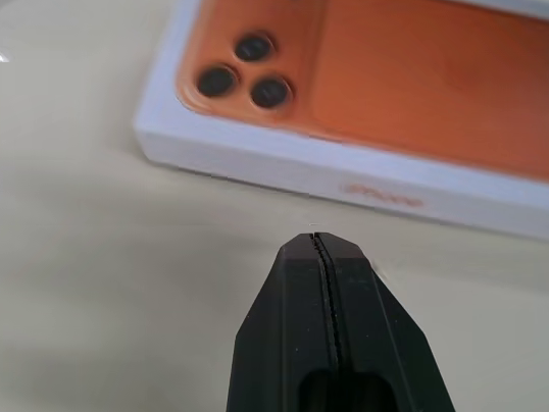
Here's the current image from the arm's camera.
The estimated depth of the point at (293, 42) from the camera is 0.15 m.
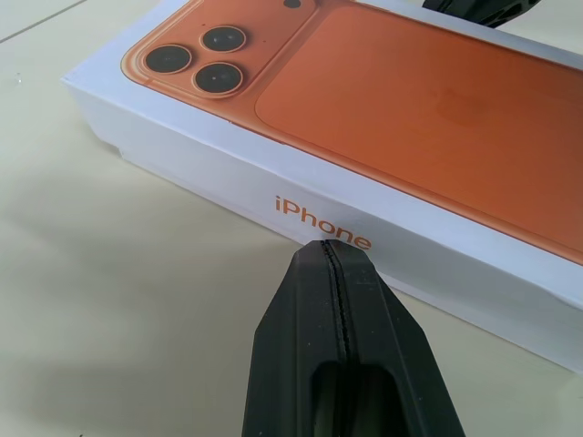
The estimated depth of the point at (266, 59) from the camera is 0.11 m.
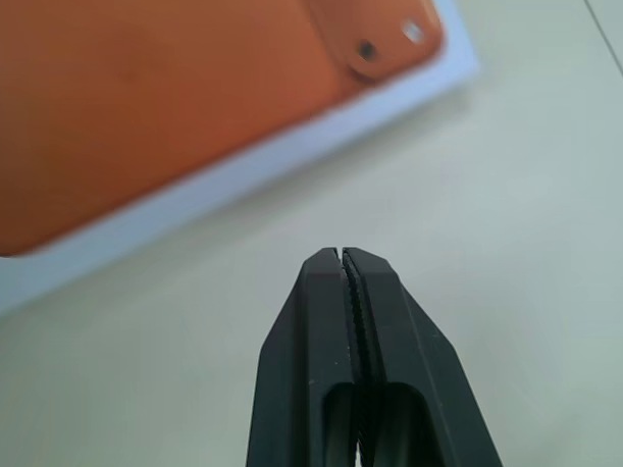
The estimated depth of the point at (279, 353) from the camera is 0.07 m.
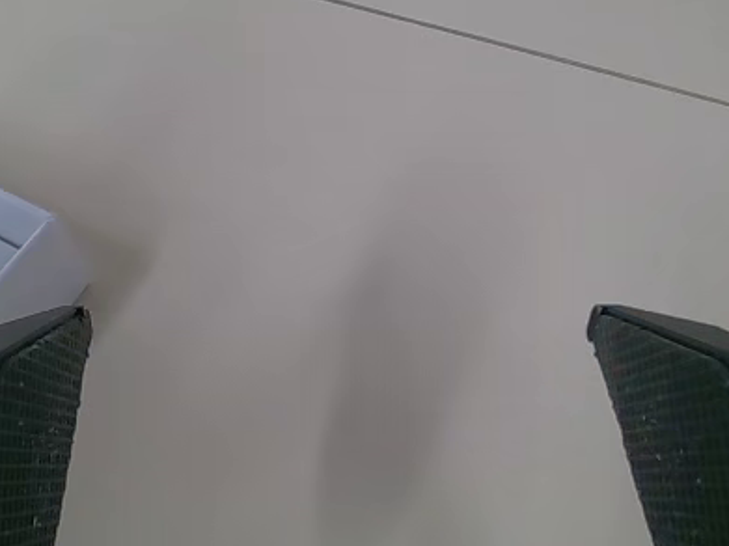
The estimated depth of the point at (467, 474) from the camera is 0.15 m.
